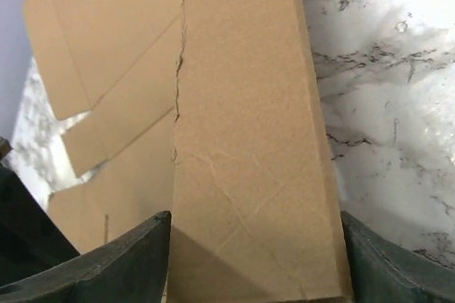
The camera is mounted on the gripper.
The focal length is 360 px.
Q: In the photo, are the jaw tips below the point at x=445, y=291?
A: no
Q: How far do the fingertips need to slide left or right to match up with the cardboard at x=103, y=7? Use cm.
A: left 15.2 cm
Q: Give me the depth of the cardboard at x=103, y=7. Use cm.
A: 35.1 cm
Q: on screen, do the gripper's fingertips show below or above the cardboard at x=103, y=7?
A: below
